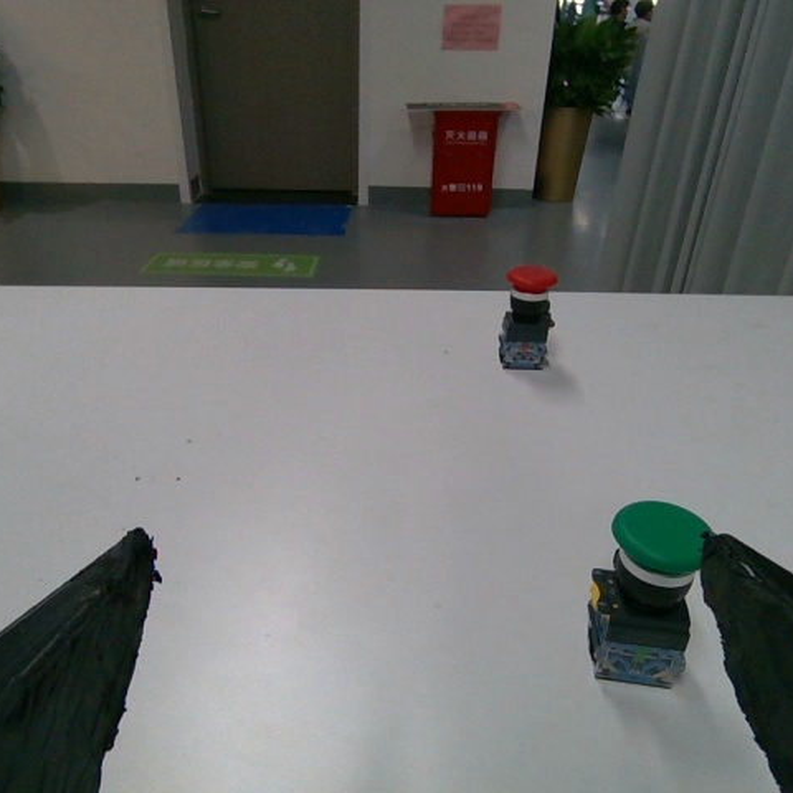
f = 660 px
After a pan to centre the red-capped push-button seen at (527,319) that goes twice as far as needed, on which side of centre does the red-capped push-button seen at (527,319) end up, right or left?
left
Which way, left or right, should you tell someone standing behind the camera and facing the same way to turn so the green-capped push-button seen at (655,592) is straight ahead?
right
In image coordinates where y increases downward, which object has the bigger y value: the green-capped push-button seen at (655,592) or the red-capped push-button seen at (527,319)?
the green-capped push-button
